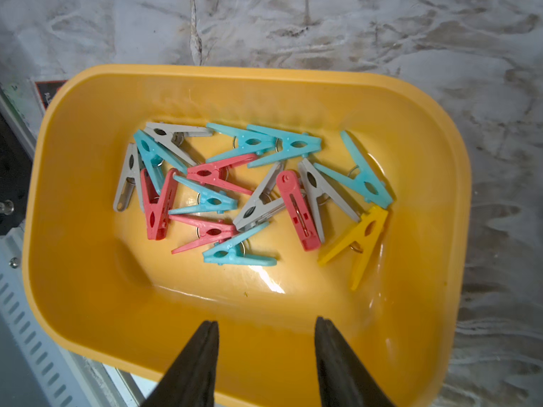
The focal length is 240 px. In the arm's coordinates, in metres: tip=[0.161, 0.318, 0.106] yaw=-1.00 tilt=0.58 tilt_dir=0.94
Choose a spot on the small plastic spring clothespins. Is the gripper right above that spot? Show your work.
Small plastic spring clothespins: at (212, 175)
Spot straight below the gripper: (295, 277)
Gap right in the image: about -0.062 m
Gap up in the image: about 0.072 m
Image right, in the arm's axes = (cos(yaw), sin(yaw)) = (cos(-1.00), sin(-1.00)) = (0.540, -0.841)
Image up, in the arm's axes = (-sin(yaw), cos(yaw)) = (0.841, 0.540)
Move = gap right * image right + gap up * image up = -0.062 * (0.540, -0.841) + 0.072 * (0.841, 0.540) = (0.027, 0.091) m
New position = tip + move = (0.161, 0.318) + (0.027, 0.091) = (0.188, 0.409) m
Length of the move = sqrt(0.027^2 + 0.091^2) = 0.095 m
Lined up (within 0.02 m)? 0.095 >= 0.02, so no
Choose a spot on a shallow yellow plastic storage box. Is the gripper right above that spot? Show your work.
Shallow yellow plastic storage box: at (87, 287)
Spot straight below the gripper: (295, 277)
Gap right in the image: about -0.147 m
Gap up in the image: about -0.007 m
Image right, in the arm's axes = (cos(yaw), sin(yaw)) = (cos(-1.00), sin(-1.00)) = (0.540, -0.841)
Image up, in the arm's axes = (-sin(yaw), cos(yaw)) = (0.841, 0.540)
Move = gap right * image right + gap up * image up = -0.147 * (0.540, -0.841) + (-0.007) * (0.841, 0.540) = (-0.085, 0.120) m
New position = tip + move = (0.161, 0.318) + (-0.085, 0.120) = (0.076, 0.438) m
Length of the move = sqrt((-0.085)^2 + 0.120^2) = 0.147 m
Lined up (within 0.02 m)? 0.147 >= 0.02, so no
